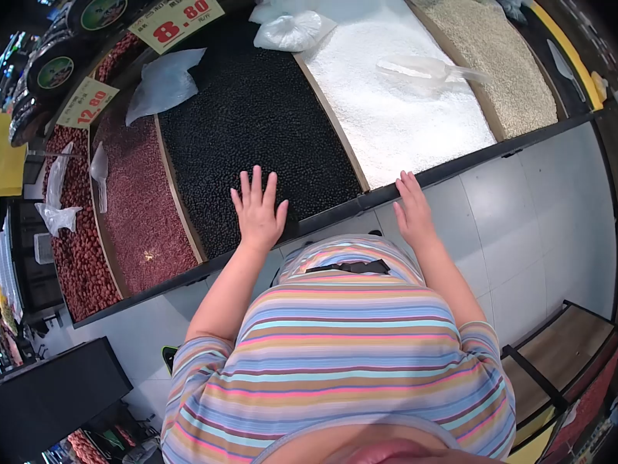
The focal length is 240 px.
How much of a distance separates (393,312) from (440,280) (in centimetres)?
20.7

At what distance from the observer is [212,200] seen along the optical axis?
50.9 centimetres

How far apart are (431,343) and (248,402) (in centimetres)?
18.6

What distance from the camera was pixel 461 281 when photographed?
36.5cm

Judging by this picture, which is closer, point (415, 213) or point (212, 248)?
point (415, 213)

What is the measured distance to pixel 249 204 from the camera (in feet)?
1.444

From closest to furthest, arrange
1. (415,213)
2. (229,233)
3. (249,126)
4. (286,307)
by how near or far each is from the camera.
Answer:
(286,307) < (415,213) < (249,126) < (229,233)

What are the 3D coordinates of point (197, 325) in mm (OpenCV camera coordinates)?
(-190, 160, 352)

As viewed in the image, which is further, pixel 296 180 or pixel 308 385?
pixel 296 180

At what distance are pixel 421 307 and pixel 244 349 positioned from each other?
0.195 m

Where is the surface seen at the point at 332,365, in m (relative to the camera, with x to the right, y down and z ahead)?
(0.022, 0.118, 0.188)

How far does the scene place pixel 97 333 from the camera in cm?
168.0

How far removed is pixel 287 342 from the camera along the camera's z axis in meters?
0.213

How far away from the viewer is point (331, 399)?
154 mm

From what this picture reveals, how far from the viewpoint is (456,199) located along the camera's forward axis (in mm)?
1211

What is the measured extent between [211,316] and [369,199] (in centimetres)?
37.9

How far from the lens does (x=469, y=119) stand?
44.0 cm

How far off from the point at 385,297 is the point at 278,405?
15.2 cm

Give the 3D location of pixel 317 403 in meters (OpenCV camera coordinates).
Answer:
(0.008, 0.134, 0.151)

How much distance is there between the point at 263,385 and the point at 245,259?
269 mm

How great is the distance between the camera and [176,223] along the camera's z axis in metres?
0.573

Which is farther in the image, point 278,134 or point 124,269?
point 124,269

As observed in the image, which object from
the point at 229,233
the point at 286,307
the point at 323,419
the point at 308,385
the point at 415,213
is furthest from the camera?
the point at 229,233
